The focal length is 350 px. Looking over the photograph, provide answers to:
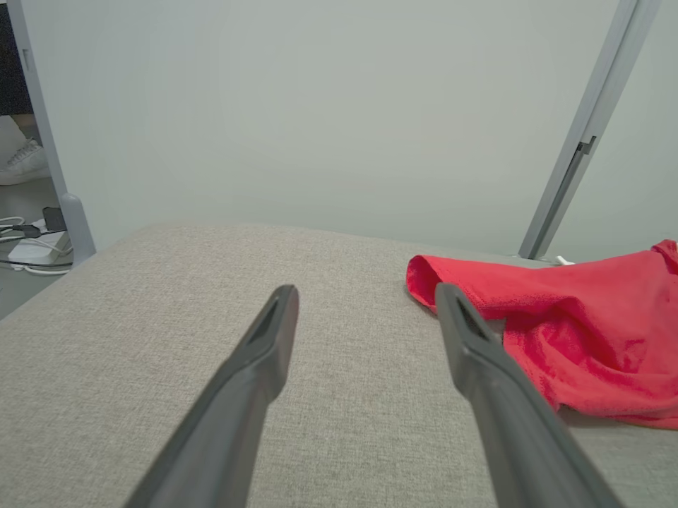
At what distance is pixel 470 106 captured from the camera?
0.595 metres

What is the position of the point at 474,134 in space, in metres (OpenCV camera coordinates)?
(0.246, -0.218, 0.615)

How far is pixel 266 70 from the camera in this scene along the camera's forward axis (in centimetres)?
60.7

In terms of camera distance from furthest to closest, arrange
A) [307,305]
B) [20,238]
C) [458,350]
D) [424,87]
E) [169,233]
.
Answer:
[20,238], [424,87], [169,233], [307,305], [458,350]

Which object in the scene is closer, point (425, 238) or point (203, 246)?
point (203, 246)

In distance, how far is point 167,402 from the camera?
211mm

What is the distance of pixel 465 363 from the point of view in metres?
0.075

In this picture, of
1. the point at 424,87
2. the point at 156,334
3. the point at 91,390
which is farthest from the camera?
the point at 424,87

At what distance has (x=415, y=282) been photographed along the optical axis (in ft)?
1.030

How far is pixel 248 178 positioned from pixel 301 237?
32.9 centimetres

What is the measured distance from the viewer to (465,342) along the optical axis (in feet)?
0.251

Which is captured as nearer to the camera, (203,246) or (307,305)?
(307,305)

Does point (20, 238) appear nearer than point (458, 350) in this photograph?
No

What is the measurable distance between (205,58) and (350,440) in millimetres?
641

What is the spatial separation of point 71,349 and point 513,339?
0.321m

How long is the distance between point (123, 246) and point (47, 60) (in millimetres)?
482

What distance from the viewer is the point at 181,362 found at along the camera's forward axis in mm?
237

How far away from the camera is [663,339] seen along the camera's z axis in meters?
0.253

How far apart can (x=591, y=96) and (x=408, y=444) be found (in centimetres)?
67.5

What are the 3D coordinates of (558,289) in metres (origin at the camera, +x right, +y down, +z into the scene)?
(0.169, 0.027, 0.248)

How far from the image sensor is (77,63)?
63.2cm

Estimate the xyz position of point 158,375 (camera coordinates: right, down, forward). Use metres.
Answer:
(-0.114, 0.078, 0.228)

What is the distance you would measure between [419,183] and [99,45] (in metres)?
0.596
